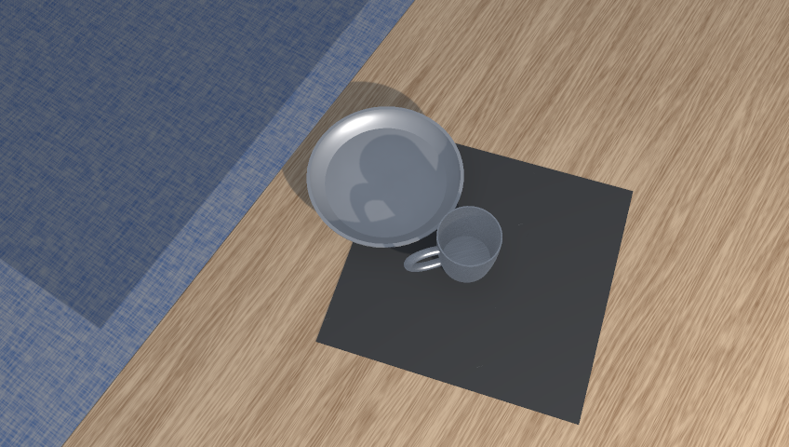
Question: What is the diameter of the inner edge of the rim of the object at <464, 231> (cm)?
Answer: 6.9

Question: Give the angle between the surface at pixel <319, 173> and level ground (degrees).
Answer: 40

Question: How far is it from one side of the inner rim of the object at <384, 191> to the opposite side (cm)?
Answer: 18.0

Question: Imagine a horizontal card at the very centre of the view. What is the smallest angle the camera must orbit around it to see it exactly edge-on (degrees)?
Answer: 66

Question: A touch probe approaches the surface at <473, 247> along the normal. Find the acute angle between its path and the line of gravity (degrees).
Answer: 0

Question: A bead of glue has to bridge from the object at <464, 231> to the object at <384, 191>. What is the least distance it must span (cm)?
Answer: 1.0

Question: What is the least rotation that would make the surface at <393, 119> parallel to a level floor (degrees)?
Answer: 43

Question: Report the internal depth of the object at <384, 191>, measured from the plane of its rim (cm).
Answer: 1.9

